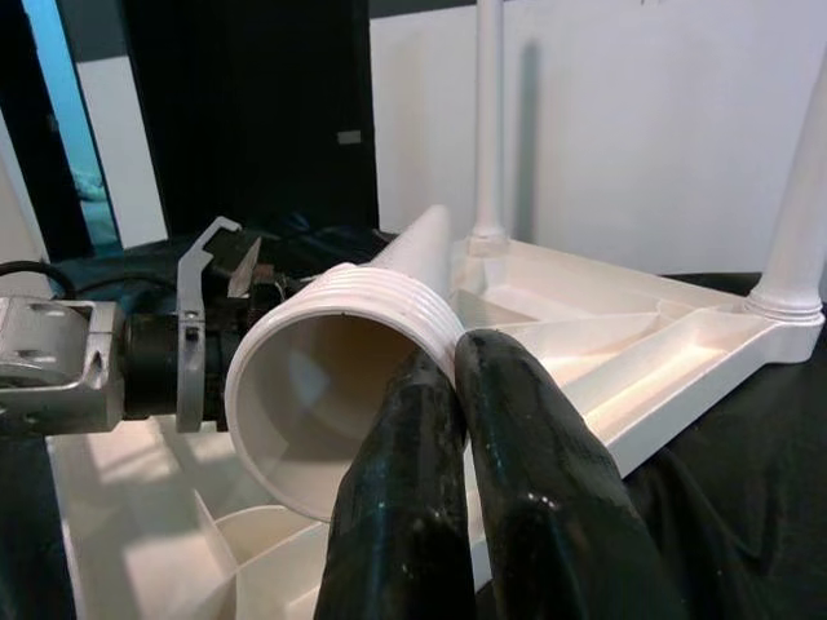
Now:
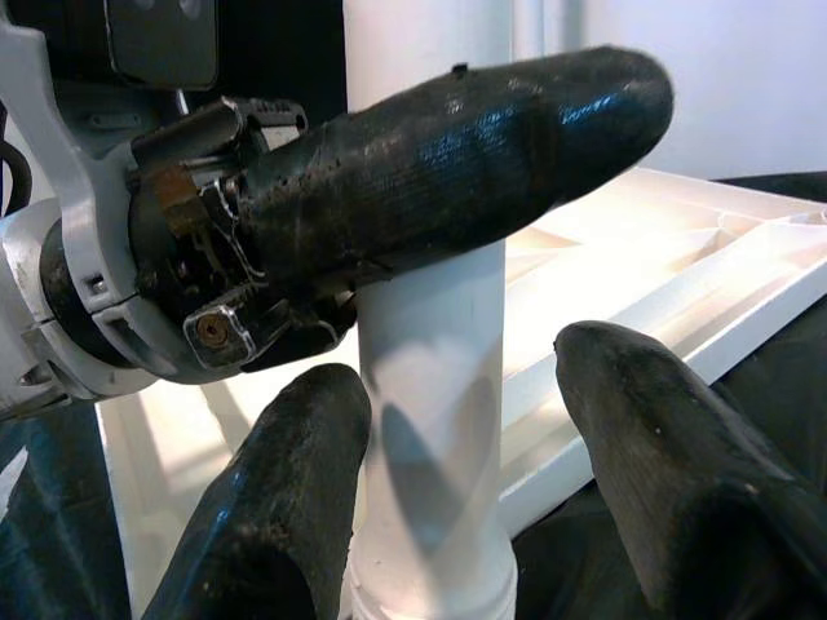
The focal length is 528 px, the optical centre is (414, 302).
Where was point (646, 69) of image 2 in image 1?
moved
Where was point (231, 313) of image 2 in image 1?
moved
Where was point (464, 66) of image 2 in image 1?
moved
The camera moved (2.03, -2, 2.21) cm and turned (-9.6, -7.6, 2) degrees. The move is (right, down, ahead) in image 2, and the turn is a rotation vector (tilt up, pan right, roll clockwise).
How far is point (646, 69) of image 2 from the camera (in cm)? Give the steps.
Match in image 1: it moved, so can't triangulate
Estimated depth ≈ 7.4 cm
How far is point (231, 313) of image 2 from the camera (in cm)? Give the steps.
Match in image 1: it moved, so can't triangulate
Estimated depth ≈ 9.1 cm
